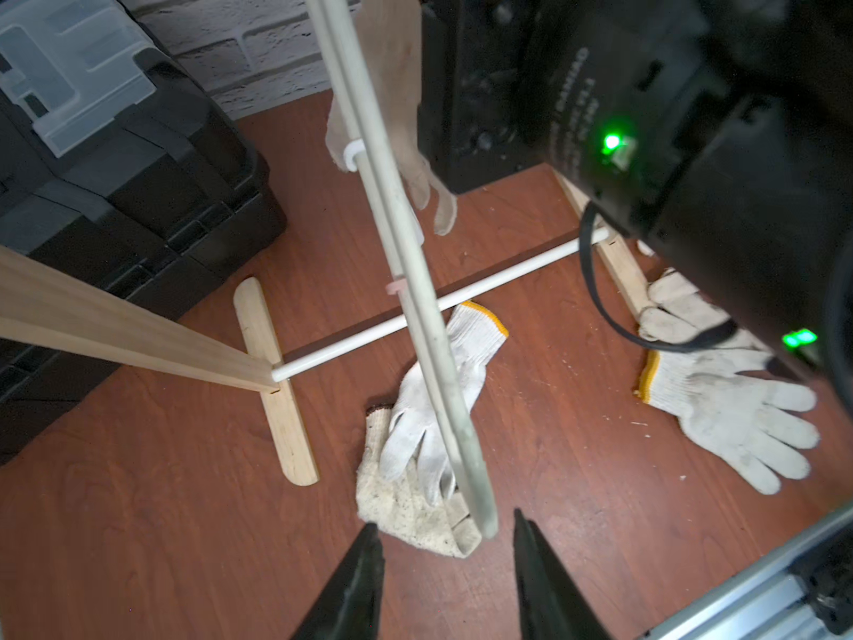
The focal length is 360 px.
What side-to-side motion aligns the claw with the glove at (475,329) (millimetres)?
27 millimetres right, approximately.
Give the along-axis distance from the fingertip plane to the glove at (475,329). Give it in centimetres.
Looks like 30.5 centimetres.
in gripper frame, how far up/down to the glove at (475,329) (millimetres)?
Move the gripper 97 millimetres down.
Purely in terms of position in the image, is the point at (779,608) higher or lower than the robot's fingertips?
In the image, the point at (779,608) appears lower than the robot's fingertips.
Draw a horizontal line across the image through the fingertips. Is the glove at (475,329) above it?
Yes.
